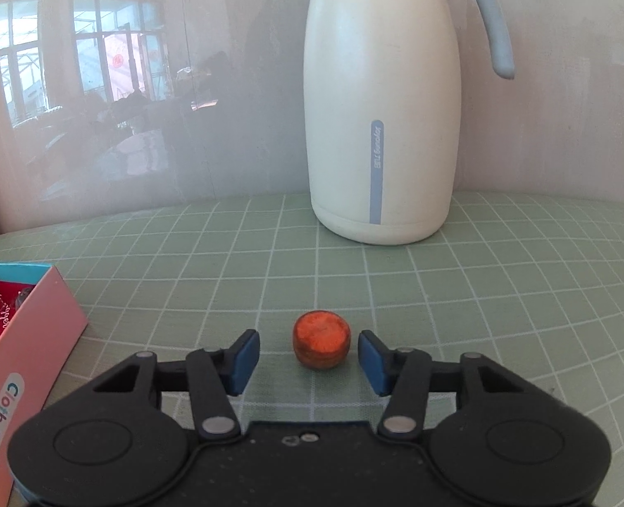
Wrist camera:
distance camera to the spot at pixel column 391, row 151 (metres): 0.19
distance camera to the spot at pixel column 136, row 368 (metres): 0.08
distance camera to the spot at pixel column 469, row 137 (metres): 0.30
distance camera to the spot at pixel column 115, row 128 (metres): 0.31
distance camera to the spot at pixel column 444, row 108 (metres): 0.18
